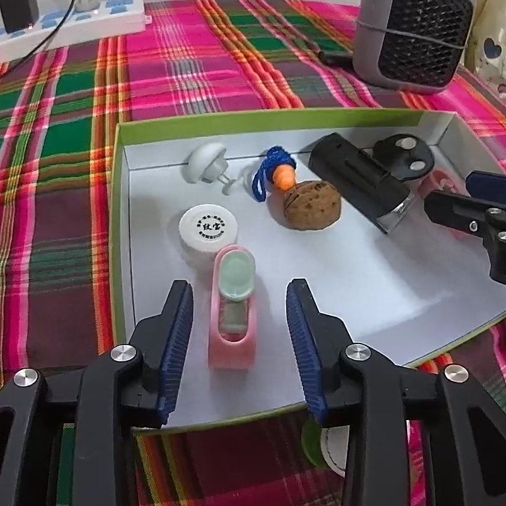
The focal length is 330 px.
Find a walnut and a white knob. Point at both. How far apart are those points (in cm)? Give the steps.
Walnut: at (312, 205), depth ≈ 15.8 cm
White knob: at (205, 162), depth ≈ 17.1 cm
Difference in the image plane ≈ 5.7 cm
Depth difference = 17.1 − 15.8 = 1.3 cm
Straight-line distance = √(difference in the image plane² + depth difference²) = √(5.7² + 1.3²) = 5.8 cm
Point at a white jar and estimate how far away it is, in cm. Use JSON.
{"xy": [208, 232], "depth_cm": 14.7}
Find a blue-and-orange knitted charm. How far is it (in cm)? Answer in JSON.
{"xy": [277, 170], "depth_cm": 17.6}
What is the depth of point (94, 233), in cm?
16.4
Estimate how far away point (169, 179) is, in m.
0.189
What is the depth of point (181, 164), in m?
0.195
